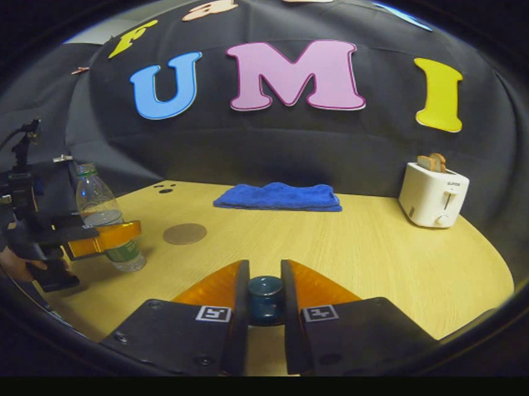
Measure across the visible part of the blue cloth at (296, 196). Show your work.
True size ≈ 33.7 cm
Edge pixels: (223, 194), (337, 198)
Apparent size = √((337 − 223)² + (198 − 194)²) = 114 px
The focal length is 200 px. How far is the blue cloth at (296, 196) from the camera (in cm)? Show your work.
Distance from the camera = focal length × true size / apparent size = 200 × 33.7 / 114 = 59.1 cm
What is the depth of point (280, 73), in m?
0.471
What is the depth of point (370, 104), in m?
0.439
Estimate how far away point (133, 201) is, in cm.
63.0
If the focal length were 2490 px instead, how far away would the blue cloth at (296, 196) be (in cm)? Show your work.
Distance from the camera = focal length × true size / apparent size = 2490 × 33.7 / 114 = 736.1 cm
